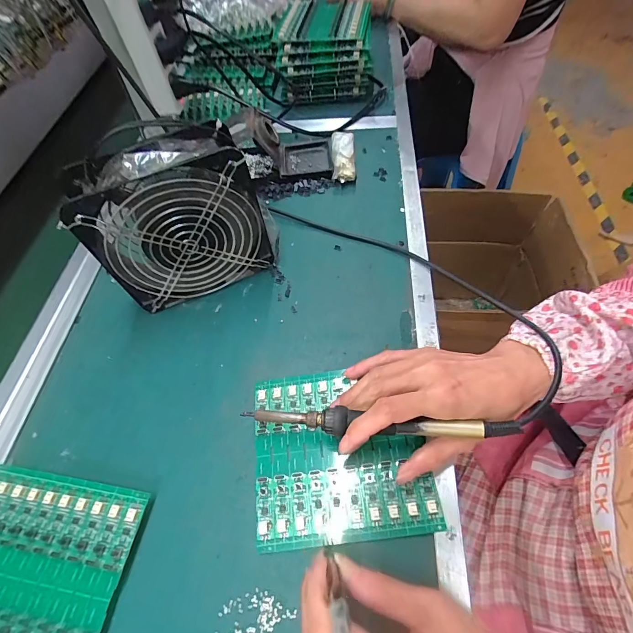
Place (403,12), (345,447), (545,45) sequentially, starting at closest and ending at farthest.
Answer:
(345,447) → (403,12) → (545,45)

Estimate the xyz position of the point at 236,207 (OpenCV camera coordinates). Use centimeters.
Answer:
(-7.3, -9.9, 32.6)

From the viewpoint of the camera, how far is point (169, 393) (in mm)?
338

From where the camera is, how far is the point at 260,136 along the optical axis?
434 mm

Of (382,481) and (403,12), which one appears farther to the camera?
(403,12)

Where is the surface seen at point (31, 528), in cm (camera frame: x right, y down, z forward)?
(-21.6, 16.1, 27.1)

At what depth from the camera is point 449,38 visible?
0.689 m

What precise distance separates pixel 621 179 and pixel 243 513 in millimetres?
1975

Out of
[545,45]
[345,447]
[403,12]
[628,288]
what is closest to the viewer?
[345,447]

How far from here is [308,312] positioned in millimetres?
375

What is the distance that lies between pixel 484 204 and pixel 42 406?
37.42 inches

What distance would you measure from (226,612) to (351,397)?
0.173 meters

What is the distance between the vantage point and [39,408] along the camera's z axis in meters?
0.350

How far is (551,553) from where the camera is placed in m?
0.312

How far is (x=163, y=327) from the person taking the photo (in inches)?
14.82

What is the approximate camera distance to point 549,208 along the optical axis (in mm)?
885

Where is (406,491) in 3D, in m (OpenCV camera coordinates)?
(0.069, 0.135, 0.275)

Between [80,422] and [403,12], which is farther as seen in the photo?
[403,12]

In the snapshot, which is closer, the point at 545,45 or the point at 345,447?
the point at 345,447

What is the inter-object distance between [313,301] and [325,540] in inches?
8.56

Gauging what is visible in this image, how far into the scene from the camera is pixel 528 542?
13.15 inches

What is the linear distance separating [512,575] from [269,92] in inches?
28.64

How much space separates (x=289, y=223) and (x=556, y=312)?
303 mm
